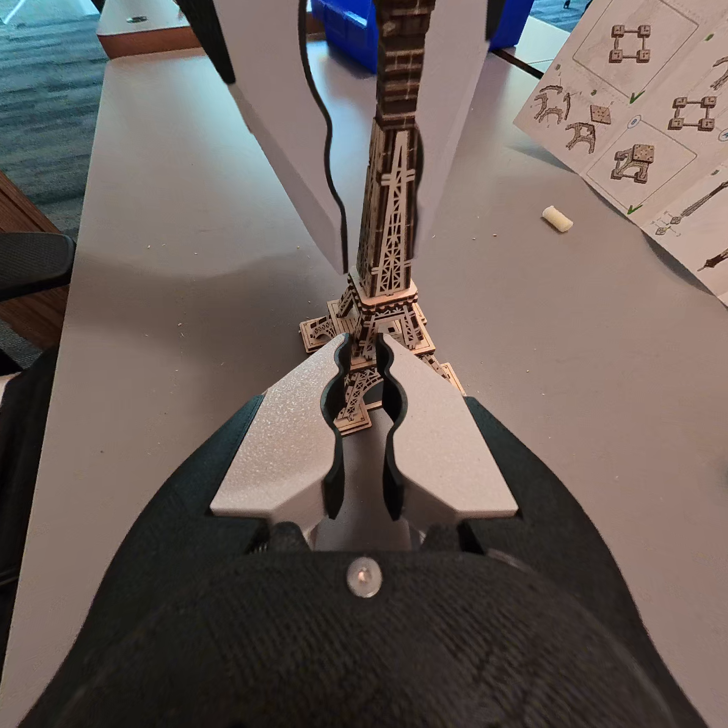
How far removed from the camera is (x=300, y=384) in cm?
9.9

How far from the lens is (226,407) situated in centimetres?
18.1

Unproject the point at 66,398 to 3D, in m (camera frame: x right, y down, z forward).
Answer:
(-0.180, 0.021, 0.185)

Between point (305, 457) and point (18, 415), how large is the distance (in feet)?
0.971

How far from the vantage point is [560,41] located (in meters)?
0.513

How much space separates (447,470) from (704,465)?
18.5cm

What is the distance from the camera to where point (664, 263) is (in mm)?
239

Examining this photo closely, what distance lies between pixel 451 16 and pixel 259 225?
22.3 centimetres

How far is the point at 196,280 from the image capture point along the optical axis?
235mm

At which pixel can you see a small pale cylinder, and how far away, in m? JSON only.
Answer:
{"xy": [557, 223], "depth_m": 0.259}

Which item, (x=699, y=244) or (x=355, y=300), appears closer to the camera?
(x=355, y=300)

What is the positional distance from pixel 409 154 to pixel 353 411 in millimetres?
119

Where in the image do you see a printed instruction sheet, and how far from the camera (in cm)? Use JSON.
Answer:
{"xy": [650, 118], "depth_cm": 25.4}

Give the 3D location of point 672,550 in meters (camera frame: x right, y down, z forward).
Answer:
(0.143, 0.087, 0.142)

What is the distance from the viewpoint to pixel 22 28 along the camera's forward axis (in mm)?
3003

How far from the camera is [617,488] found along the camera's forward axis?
0.156 meters

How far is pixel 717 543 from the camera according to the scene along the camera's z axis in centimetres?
14.3

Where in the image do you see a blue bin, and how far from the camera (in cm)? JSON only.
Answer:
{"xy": [346, 27], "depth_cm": 44.0}

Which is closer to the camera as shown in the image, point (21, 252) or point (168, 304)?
point (168, 304)
